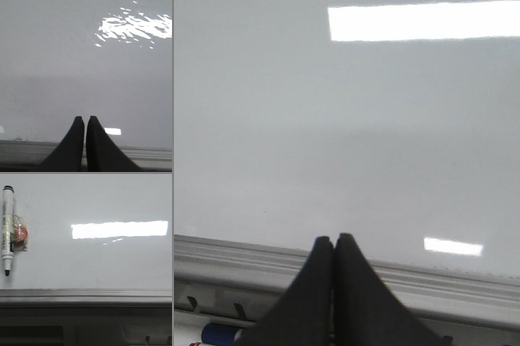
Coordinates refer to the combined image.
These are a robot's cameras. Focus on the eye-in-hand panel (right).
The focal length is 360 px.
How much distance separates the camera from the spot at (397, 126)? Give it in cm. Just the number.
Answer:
17.2
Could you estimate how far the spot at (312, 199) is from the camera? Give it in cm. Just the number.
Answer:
17.2
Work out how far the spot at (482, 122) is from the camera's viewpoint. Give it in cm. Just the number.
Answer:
17.0
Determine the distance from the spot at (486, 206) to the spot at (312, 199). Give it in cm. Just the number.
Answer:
7.9
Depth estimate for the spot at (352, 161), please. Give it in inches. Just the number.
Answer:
6.8
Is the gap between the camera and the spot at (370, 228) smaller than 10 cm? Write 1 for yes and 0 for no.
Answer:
0
